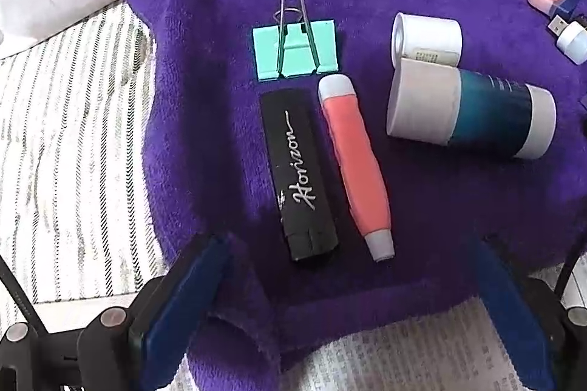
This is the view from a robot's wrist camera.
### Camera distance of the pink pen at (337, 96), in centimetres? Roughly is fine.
17

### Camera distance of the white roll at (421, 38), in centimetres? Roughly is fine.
18

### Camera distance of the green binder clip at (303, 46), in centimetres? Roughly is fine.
18

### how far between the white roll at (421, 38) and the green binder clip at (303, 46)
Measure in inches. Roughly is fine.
2

